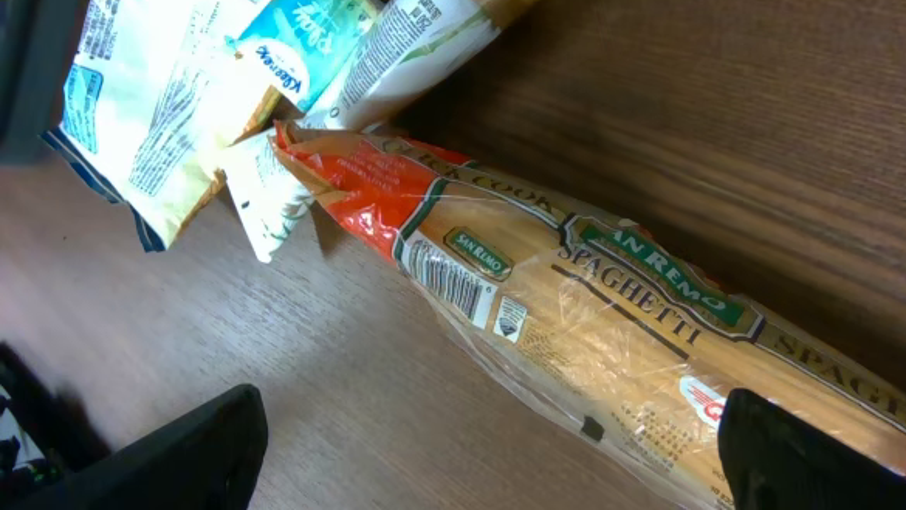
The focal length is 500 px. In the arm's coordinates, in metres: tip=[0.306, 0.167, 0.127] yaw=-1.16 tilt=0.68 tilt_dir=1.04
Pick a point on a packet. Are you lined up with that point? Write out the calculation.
Packet: at (593, 321)
Where the gripper would land if it went straight down: (597, 357)
Offset right in the picture ≈ -0.001 m
Offset up in the picture ≈ 0.012 m
Picture right, in the arm's axes = (cos(yaw), sin(yaw)) = (cos(-1.16), sin(-1.16)) = (0.399, -0.917)
Picture up, in the arm's axes = (-sin(yaw), cos(yaw)) = (0.917, 0.399)
Move = offset right × picture right + offset up × picture up = -0.001 × (0.399, -0.917) + 0.012 × (0.917, 0.399) = (0.011, 0.006) m
Goal = tip + move = (0.306, 0.167) + (0.011, 0.006) = (0.317, 0.173) m
Length of the move = √(0.011² + 0.006²) = 0.013 m
Lined up (within 0.02 m)? 0.013 < 0.02, so yes
